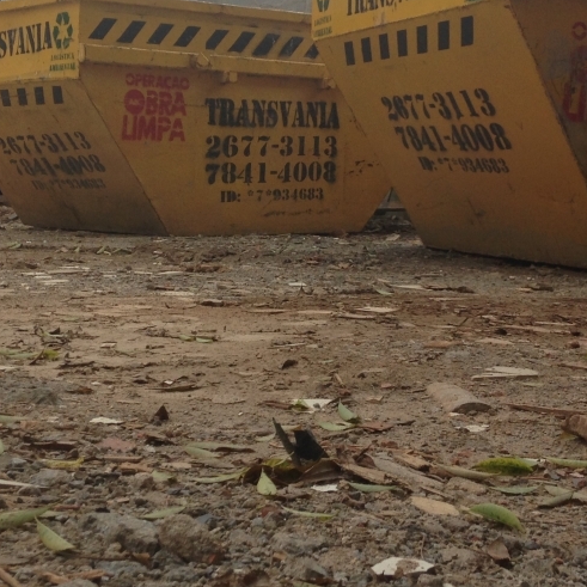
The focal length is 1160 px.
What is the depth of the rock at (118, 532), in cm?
181.7
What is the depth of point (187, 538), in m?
1.765
